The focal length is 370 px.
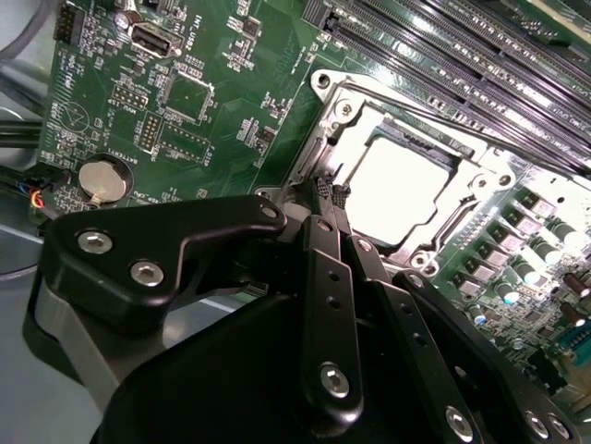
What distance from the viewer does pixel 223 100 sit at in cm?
14.7

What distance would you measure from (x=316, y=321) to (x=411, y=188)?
3.98 inches

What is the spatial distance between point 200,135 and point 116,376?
0.111 meters

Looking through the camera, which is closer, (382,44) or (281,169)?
(382,44)

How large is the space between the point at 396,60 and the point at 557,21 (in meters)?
0.050

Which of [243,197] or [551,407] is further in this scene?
[243,197]

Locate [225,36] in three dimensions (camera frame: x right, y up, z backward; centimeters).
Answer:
(-2.5, 6.8, -13.5)

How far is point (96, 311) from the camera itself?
6.9 centimetres

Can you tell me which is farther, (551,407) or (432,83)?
(432,83)

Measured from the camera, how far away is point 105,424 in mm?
52

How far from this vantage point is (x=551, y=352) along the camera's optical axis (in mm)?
221

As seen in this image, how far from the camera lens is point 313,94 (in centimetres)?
14.6

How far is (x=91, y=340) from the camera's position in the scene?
0.066 m

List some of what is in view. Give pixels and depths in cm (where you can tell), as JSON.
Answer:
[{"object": "thin wire locking lever", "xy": [441, 117]}, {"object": "cpu cover", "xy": [347, 125], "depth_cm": 14.6}]

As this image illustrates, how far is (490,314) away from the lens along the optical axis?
0.204 meters

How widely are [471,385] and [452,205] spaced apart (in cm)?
9.0

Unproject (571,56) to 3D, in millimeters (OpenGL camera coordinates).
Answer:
(99, 58, -129)

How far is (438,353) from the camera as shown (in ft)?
0.271
